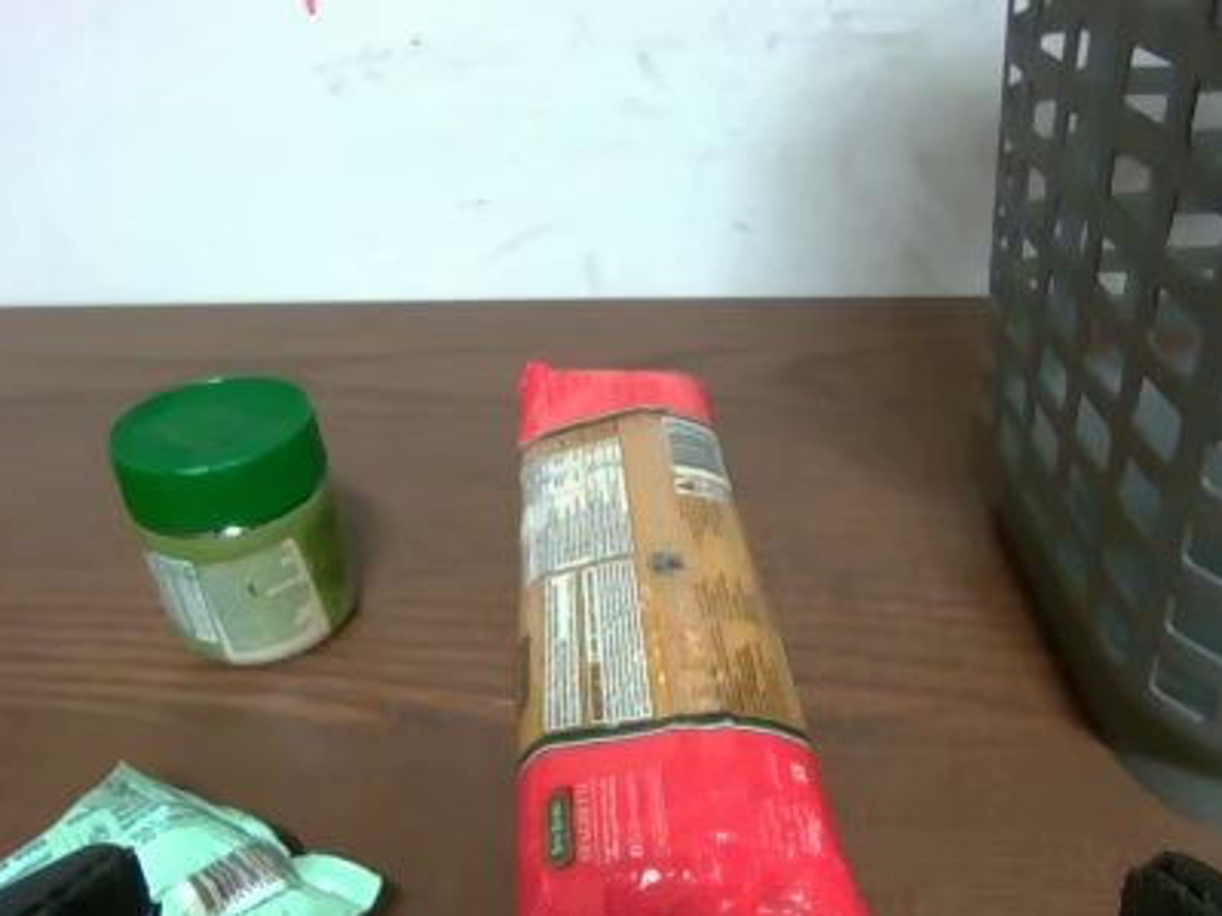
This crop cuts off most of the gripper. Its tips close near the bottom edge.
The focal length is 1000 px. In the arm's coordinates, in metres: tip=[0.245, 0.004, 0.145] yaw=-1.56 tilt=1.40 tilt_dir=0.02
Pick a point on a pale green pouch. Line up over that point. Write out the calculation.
Pale green pouch: pixel (252, 902)
Going straight down, the gripper lands: below the picture
Offset right in the picture ≈ -0.094 m
Offset up in the picture ≈ 0.086 m
Picture right, in the arm's axes = (cos(yaw), sin(yaw)) = (cos(-1.56), sin(-1.56)) = (0.011, -1.000)
Picture up, in the arm's axes = (-sin(yaw), cos(yaw)) = (1.000, 0.011)
Move = offset right * picture right + offset up * picture up = -0.094 * (0.011, -1.000) + 0.086 * (1.000, 0.011) = (0.085, 0.095) m
Goal = tip + move = (0.245, 0.004) + (0.085, 0.095) = (0.330, 0.099) m
Distance to move = sqrt(0.085^2 + 0.095^2) = 0.127 m
Lined up before moving (within 0.02 m)? 0.127 >= 0.02, so no
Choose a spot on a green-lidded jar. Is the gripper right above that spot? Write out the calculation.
Green-lidded jar: pixel (212, 448)
Going straight down, the gripper lands: below the picture
Offset right in the picture ≈ -0.136 m
Offset up in the picture ≈ 0.216 m
Picture right, in the arm's axes = (cos(yaw), sin(yaw)) = (cos(-1.56), sin(-1.56)) = (0.011, -1.000)
Picture up, in the arm's axes = (-sin(yaw), cos(yaw)) = (1.000, 0.011)
Move = offset right * picture right + offset up * picture up = -0.136 * (0.011, -1.000) + 0.216 * (1.000, 0.011) = (0.215, 0.138) m
Goal = tip + move = (0.245, 0.004) + (0.215, 0.138) = (0.460, 0.142) m
Distance to move = sqrt(0.215^2 + 0.138^2) = 0.255 m
Lined up (within 0.02 m)? 0.255 >= 0.02, so no
